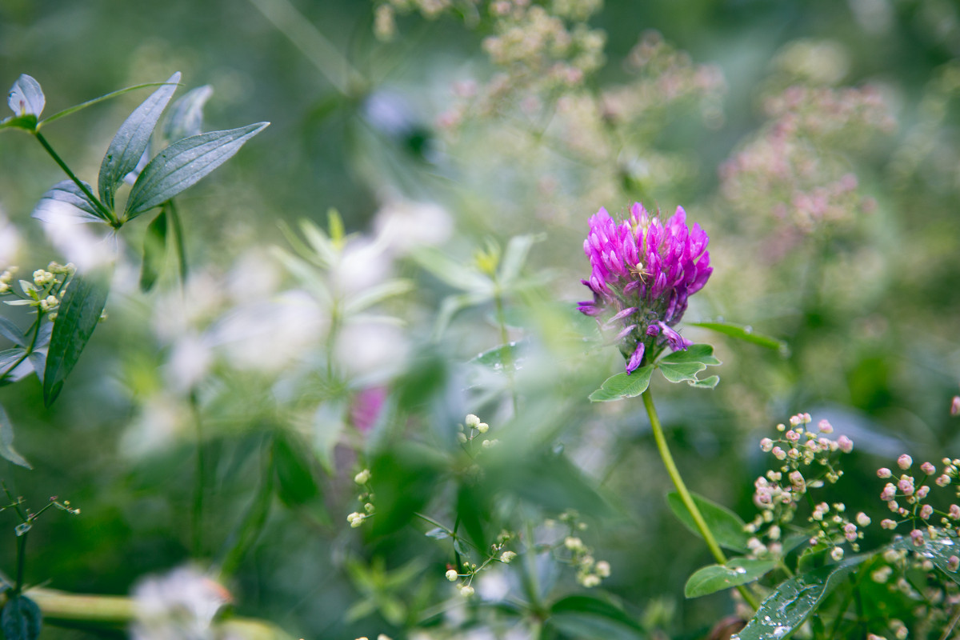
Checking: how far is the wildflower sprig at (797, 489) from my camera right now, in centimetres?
around 12.1 cm

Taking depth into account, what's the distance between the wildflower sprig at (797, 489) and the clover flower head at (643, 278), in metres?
around 0.046 m

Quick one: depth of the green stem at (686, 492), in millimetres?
around 128 mm

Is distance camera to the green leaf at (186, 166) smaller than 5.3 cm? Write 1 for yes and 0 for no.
0

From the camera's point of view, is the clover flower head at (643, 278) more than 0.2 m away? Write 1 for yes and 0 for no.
0

